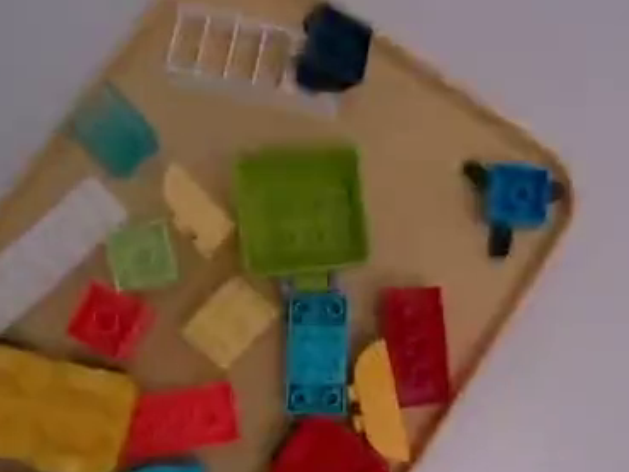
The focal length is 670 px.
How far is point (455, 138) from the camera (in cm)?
39.3
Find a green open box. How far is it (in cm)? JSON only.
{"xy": [300, 212], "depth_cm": 35.0}
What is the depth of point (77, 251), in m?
0.360
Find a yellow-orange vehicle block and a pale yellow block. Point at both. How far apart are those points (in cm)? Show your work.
Yellow-orange vehicle block: at (31, 409), depth ≈ 33.6 cm
Pale yellow block: at (230, 321), depth ≈ 35.6 cm
Gap in the image plane ≈ 10.7 cm
Depth gap = 35.6 - 33.6 = 2.0 cm
Distance = √(gap in the image plane² + depth gap²) = √(10.7² + 2.0²) = 10.9 cm
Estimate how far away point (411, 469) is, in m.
0.372
